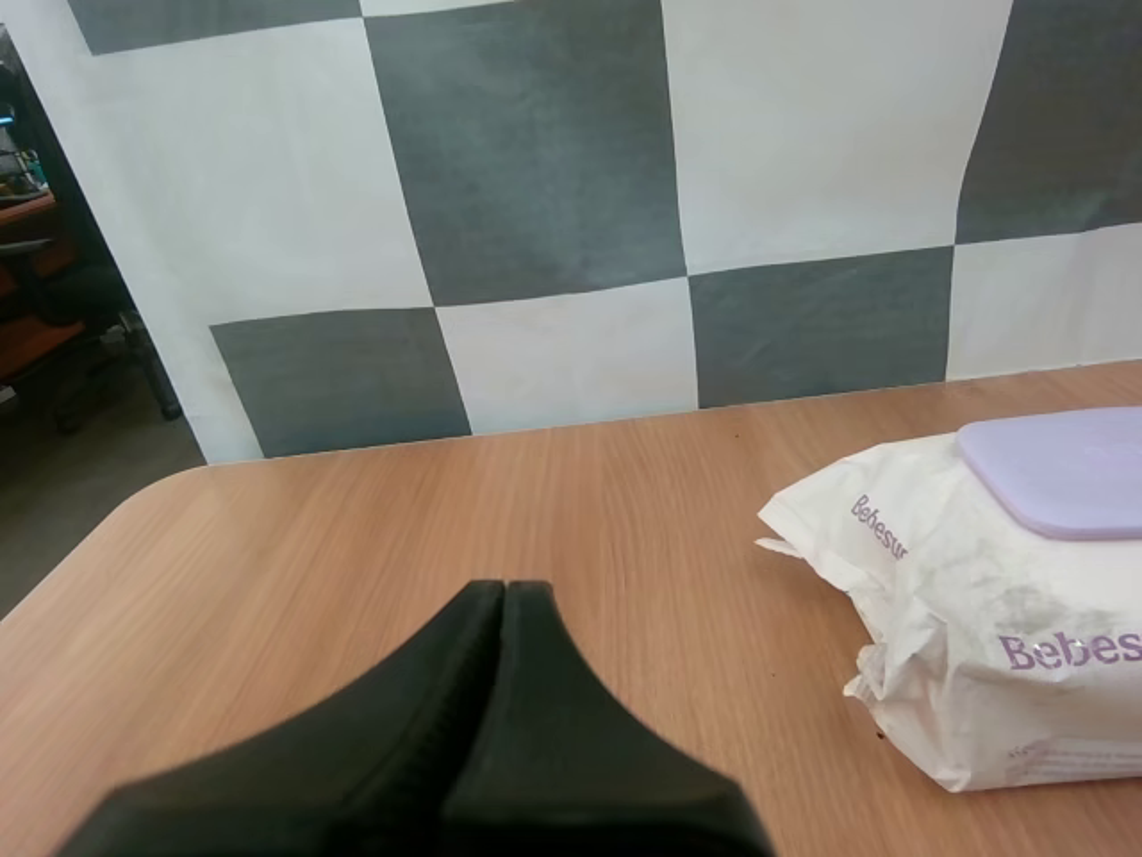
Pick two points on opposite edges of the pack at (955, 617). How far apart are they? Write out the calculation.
True size ≈ 12.1 cm
Edges: (940, 436), (971, 790)
Apparent size = √((971 − 940)² + (790 − 436)²) = 355 px
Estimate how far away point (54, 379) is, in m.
2.28
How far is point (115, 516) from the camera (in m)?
0.44
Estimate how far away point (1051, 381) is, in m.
0.41
